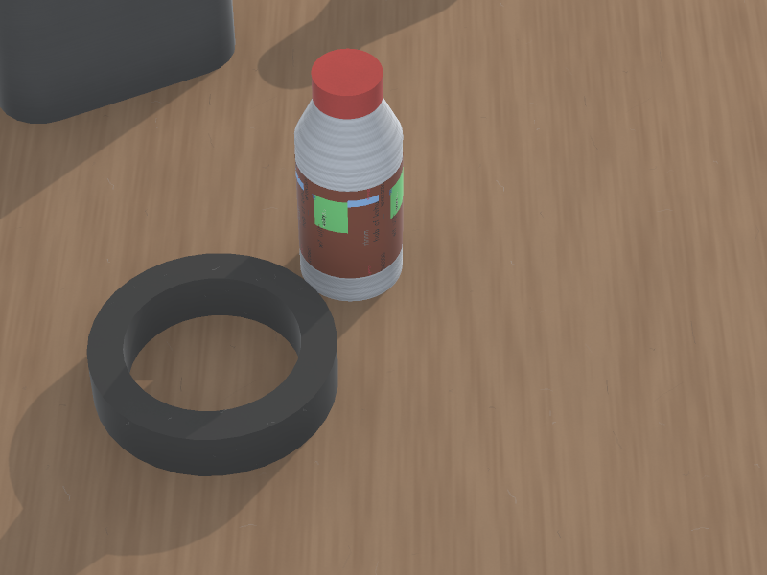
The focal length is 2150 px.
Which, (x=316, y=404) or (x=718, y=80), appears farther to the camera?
(x=718, y=80)

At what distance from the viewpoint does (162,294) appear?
36.91 inches

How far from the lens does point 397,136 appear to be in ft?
3.005

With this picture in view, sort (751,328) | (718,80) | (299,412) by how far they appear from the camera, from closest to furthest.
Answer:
(299,412), (751,328), (718,80)

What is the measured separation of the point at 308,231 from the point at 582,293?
0.419ft

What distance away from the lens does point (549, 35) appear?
109.0cm

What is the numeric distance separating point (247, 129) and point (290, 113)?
0.078ft

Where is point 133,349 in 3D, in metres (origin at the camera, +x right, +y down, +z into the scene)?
(-0.109, 0.027, 0.937)

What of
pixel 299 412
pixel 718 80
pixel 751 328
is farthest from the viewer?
pixel 718 80

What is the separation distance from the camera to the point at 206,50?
106.1cm

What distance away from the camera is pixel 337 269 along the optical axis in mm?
951

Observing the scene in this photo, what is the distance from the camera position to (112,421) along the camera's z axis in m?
0.900

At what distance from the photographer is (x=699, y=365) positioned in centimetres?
93.8

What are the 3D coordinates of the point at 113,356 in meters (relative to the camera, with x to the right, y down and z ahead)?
(-0.115, 0.029, 0.911)

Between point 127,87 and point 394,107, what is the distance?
0.131m

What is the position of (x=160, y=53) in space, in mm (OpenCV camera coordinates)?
(-109, -114, 1048)

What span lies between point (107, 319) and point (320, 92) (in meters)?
0.137

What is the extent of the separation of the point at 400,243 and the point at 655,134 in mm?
156

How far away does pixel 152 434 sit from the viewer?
2.901 ft

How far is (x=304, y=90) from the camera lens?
106.2 cm

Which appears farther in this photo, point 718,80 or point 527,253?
point 718,80

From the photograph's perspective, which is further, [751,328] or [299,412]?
[751,328]

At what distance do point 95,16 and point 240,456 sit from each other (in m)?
0.246
